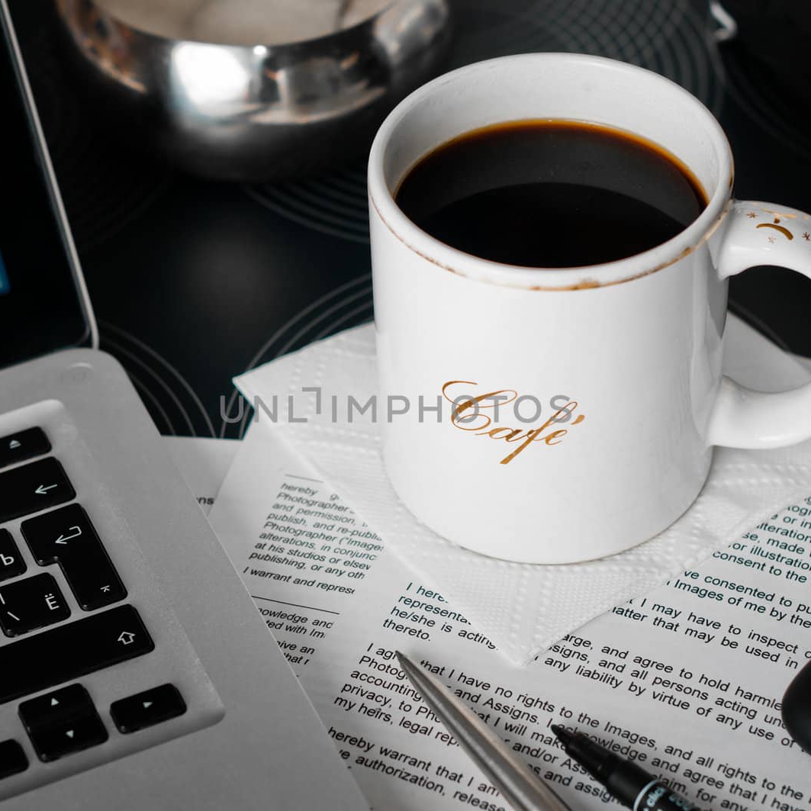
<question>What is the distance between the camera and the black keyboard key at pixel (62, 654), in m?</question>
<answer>0.414 m</answer>
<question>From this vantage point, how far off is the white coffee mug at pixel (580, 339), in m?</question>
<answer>0.402 m</answer>
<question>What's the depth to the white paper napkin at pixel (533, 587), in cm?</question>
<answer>44.7 cm</answer>
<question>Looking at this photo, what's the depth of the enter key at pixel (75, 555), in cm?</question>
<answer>43.3 cm</answer>
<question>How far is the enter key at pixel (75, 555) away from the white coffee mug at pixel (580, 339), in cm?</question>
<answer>13.3 cm</answer>
